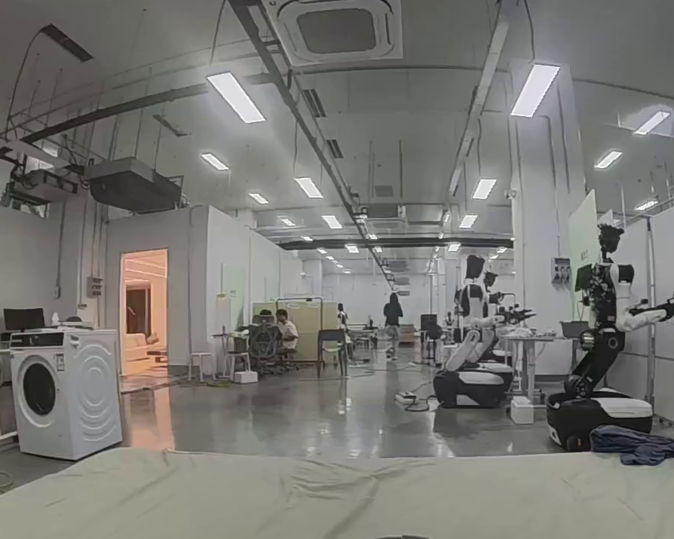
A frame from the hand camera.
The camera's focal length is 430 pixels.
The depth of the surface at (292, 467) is 39 inches.
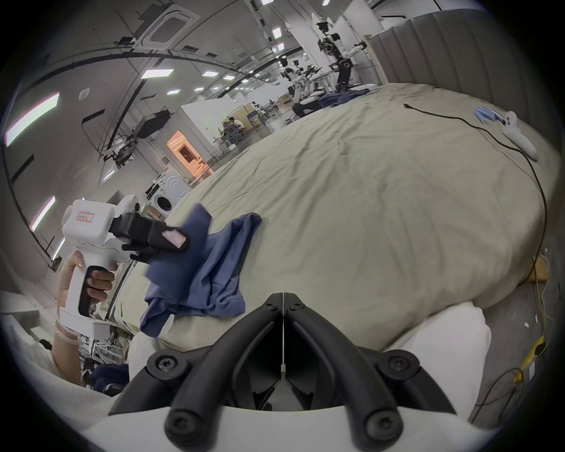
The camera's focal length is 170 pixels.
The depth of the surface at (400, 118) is 12 inches.
